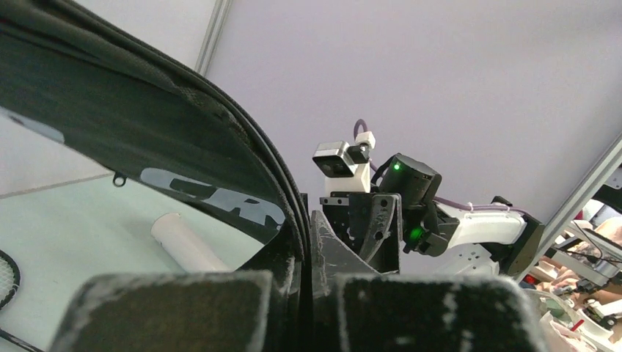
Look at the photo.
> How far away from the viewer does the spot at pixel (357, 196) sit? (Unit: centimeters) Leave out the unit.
34.8
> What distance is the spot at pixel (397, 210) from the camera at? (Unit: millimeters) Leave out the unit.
316
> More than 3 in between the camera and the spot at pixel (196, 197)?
yes
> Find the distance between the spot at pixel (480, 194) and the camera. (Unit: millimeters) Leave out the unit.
797
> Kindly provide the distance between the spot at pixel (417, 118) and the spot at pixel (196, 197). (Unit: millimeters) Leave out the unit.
761
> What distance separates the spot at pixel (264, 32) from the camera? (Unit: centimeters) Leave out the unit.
87.4
